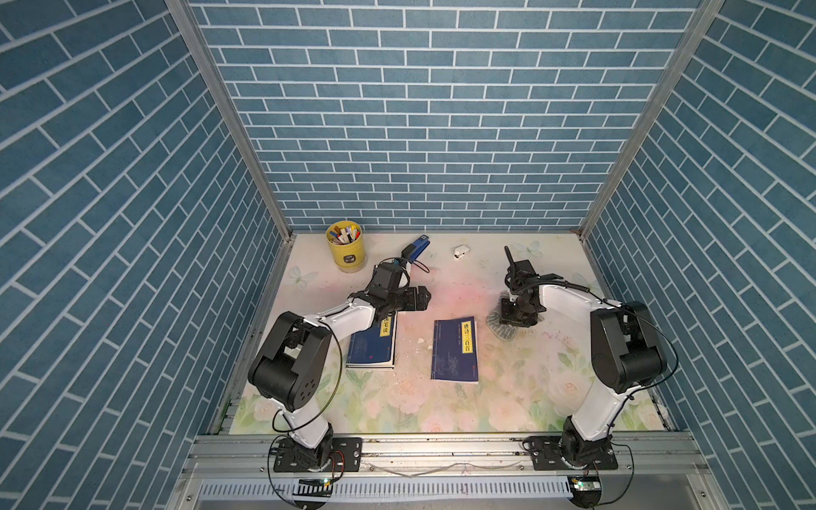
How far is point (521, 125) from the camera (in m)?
0.939
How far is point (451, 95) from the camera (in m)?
0.872
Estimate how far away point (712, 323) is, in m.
0.719
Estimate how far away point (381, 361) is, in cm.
86.0
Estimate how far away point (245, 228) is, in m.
0.997
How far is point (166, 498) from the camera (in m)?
0.691
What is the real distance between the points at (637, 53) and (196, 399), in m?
1.412
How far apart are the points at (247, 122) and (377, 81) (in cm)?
41.1
